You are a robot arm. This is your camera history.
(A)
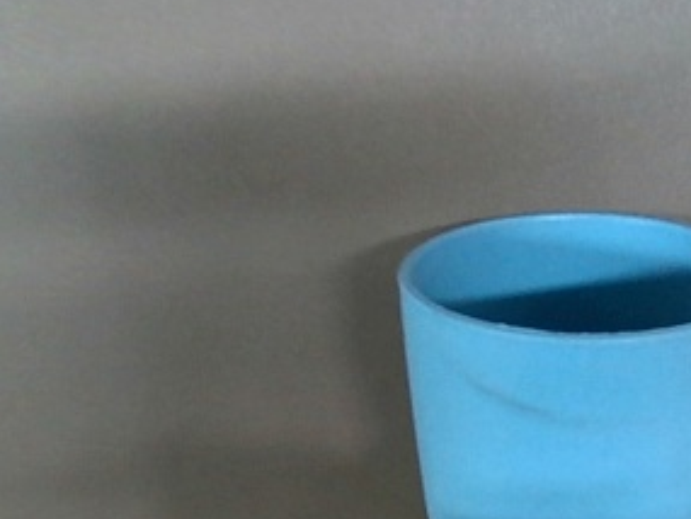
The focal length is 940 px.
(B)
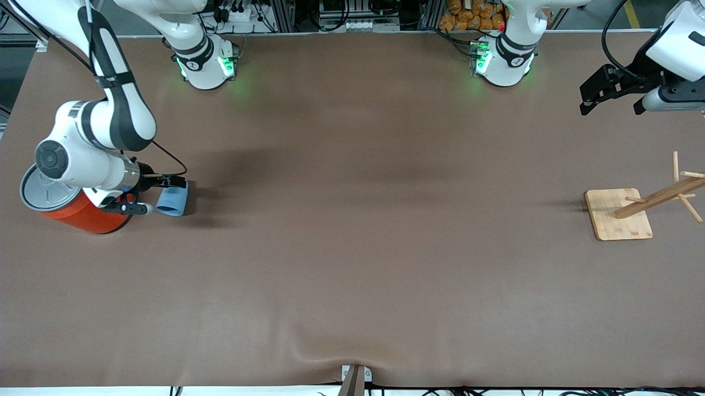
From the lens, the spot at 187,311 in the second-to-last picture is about 25.8 cm away.
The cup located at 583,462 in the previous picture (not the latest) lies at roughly 18.0 cm from the camera.
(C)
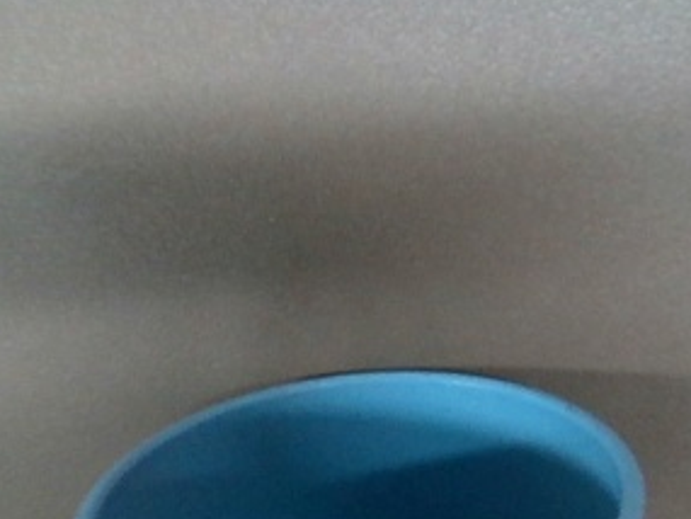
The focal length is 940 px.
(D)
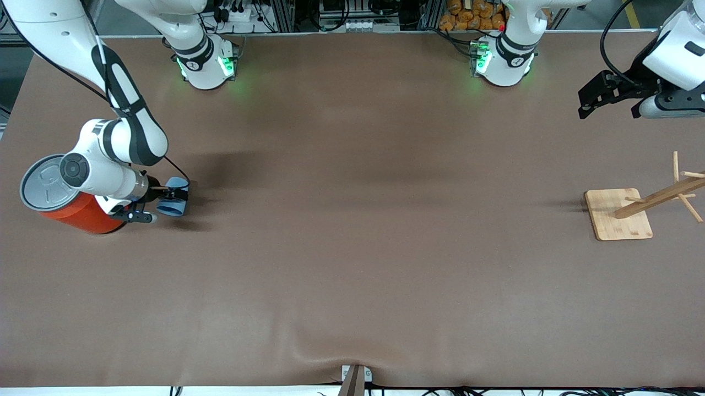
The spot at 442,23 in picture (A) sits 22.8 cm from the camera.
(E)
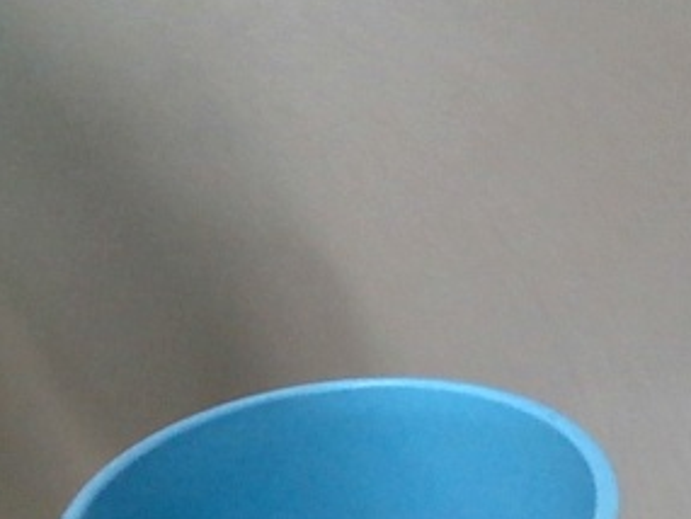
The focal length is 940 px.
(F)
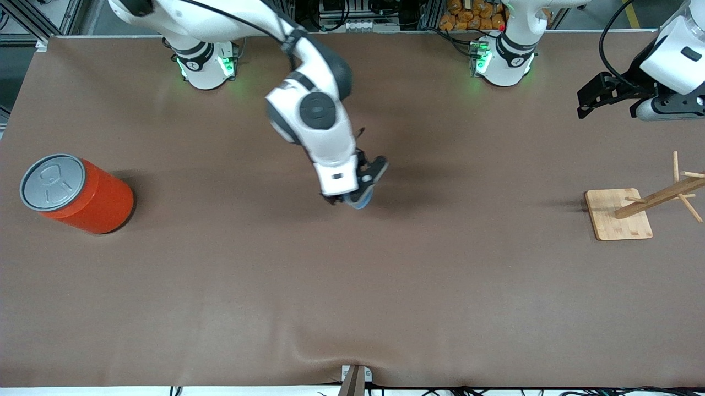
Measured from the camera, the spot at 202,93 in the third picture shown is 15.8 cm away.
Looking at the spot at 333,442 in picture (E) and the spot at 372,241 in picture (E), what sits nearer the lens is the spot at 333,442 in picture (E).
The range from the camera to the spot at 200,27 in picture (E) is 34.5 cm.
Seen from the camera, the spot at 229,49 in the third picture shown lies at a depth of 15.6 cm.
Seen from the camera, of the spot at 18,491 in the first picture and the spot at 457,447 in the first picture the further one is the spot at 18,491 in the first picture.
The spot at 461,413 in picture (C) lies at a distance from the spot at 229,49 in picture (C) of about 7.0 cm.
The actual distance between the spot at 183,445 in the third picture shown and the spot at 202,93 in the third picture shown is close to 5.7 cm.
